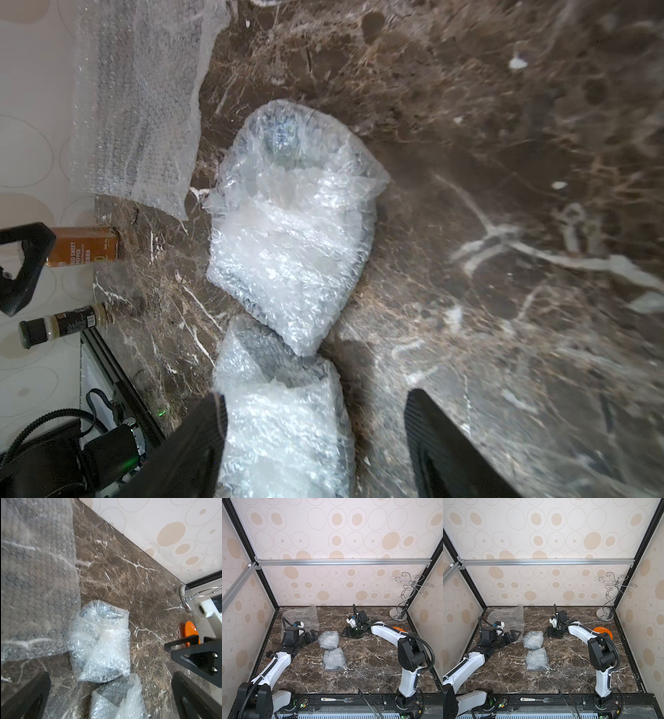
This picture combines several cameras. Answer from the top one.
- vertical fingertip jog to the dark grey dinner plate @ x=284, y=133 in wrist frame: 67 mm up
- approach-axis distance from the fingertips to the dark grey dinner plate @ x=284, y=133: 141 mm
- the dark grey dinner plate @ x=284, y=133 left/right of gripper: left
